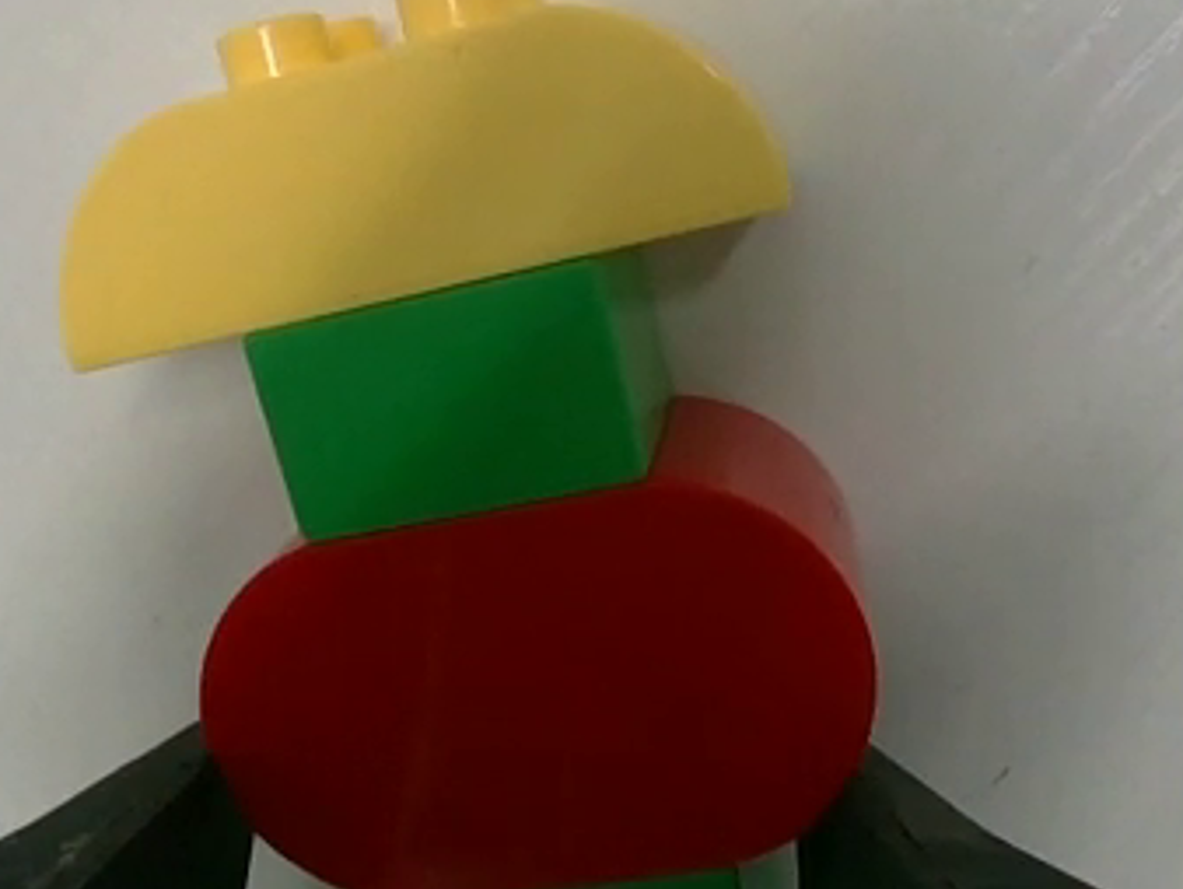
**If your eyes travel up the frame, which of the green lego near 505,390 or the yellow lego near 530,127 is the final one they meet?**
The yellow lego

**If a printer prints this photo starting from its top edge, which of the yellow lego near 530,127 or the green lego near 505,390 gets printed first?**
The yellow lego

